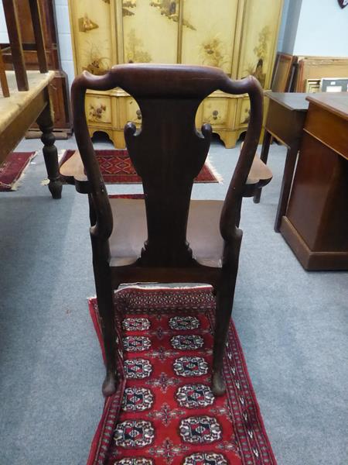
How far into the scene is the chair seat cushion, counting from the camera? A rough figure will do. 2.0 m
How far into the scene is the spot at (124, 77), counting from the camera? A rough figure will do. 1.5 m
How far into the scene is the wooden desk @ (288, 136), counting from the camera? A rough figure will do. 2.9 m
